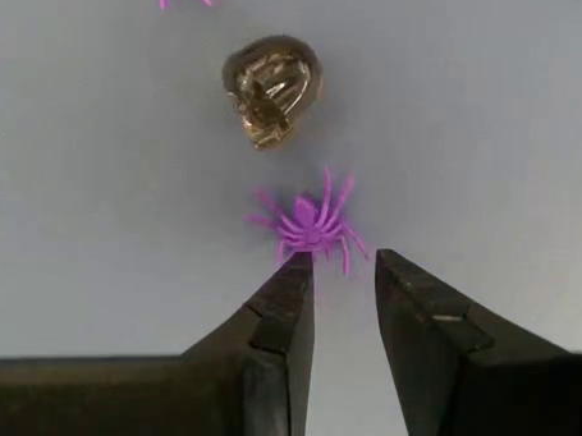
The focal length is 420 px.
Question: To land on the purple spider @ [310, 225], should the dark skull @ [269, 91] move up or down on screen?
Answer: down

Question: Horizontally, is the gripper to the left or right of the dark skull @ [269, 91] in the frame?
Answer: right

